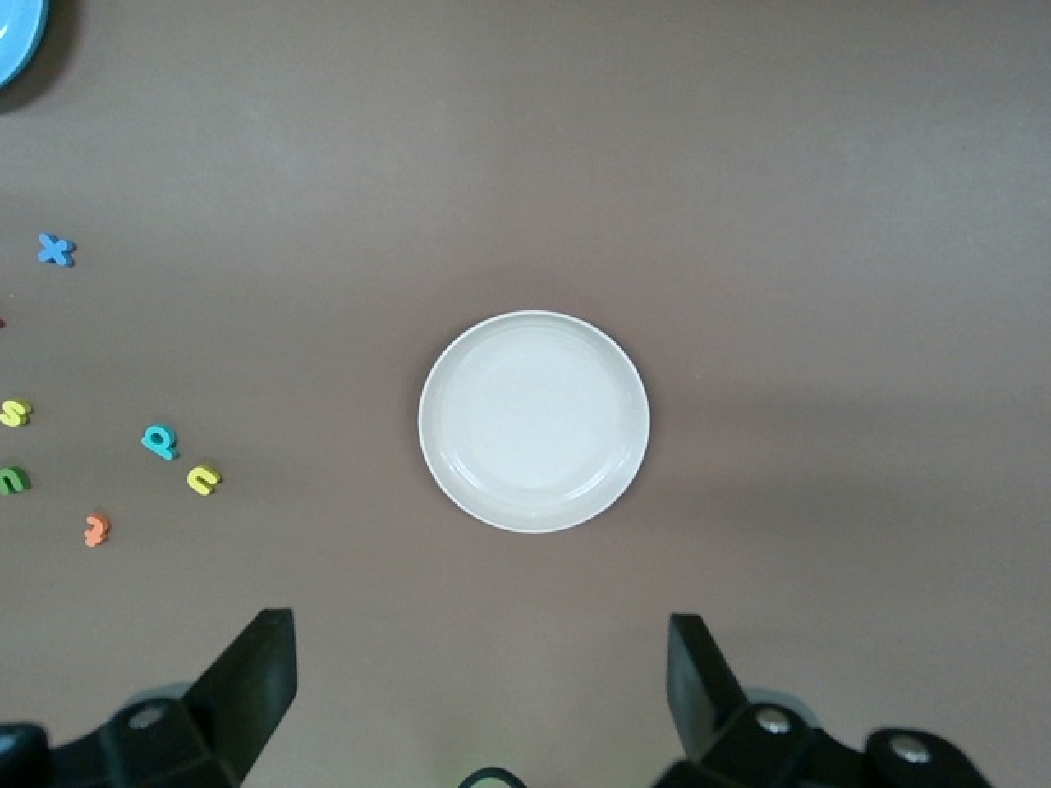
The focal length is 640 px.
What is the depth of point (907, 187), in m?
0.518
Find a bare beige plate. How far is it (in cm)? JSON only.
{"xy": [534, 421], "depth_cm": 56.8}
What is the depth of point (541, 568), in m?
0.605
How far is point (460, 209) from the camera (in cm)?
53.3
